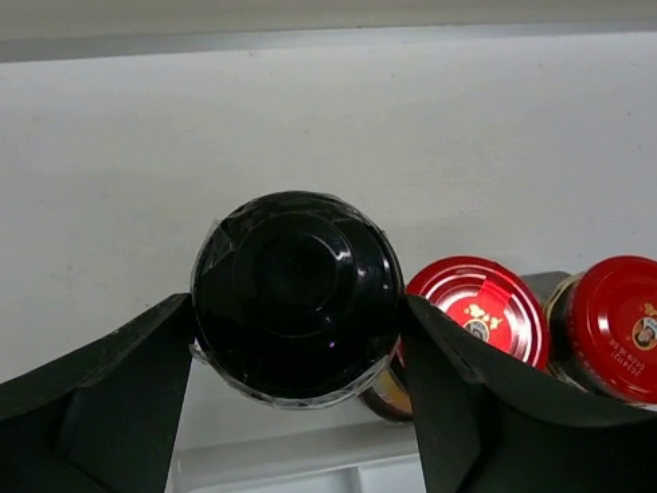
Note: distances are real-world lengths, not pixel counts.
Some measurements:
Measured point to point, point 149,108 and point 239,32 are 0.10 m apart.
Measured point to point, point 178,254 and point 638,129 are 0.39 m apart.
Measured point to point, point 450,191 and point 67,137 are 0.29 m apart.
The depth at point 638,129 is 0.44 m.
